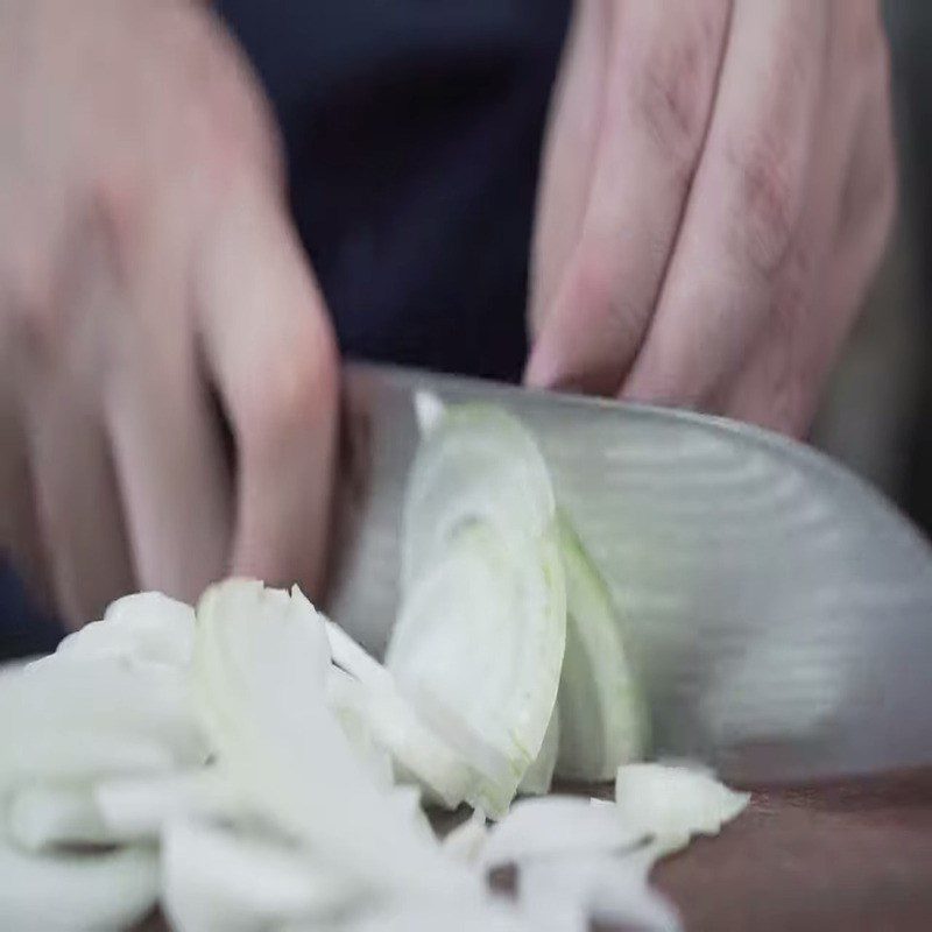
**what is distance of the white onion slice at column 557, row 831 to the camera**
about 30.1 centimeters

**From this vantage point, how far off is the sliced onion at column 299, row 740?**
about 29.0 centimeters

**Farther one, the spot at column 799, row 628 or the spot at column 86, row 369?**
the spot at column 86, row 369

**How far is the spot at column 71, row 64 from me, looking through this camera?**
about 39.6 centimeters

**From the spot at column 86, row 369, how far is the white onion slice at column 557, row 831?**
about 14.9 centimeters

